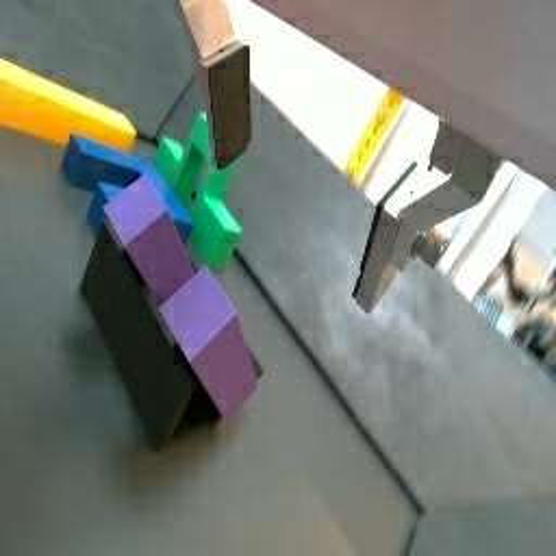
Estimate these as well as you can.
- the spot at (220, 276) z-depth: 40.8 centimetres.
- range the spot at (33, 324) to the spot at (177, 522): 12.9 centimetres.
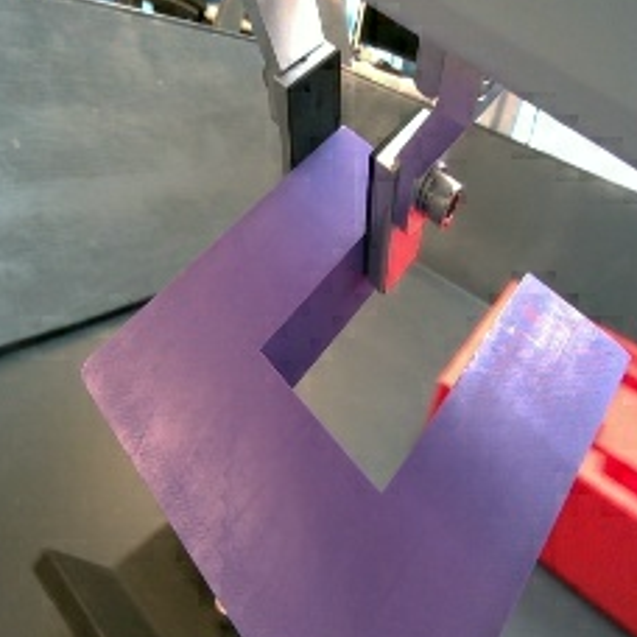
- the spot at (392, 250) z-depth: 18.8 centimetres.
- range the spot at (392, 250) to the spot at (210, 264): 7.7 centimetres.
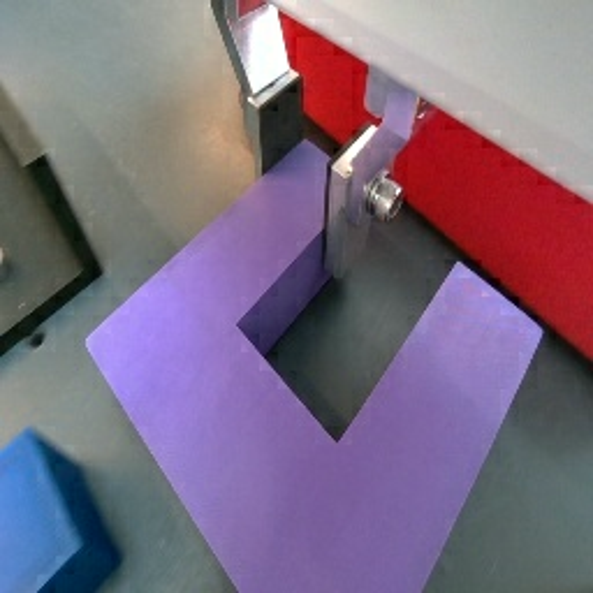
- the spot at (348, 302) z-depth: 15.1 centimetres.
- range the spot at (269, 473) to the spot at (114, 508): 5.6 centimetres.
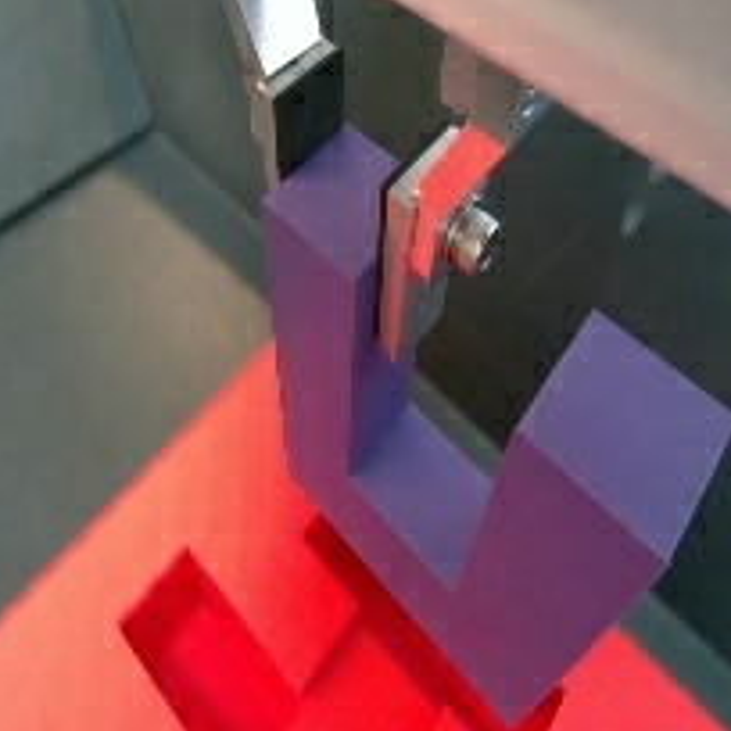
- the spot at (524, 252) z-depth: 28.0 centimetres.
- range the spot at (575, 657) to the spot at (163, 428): 23.4 centimetres.
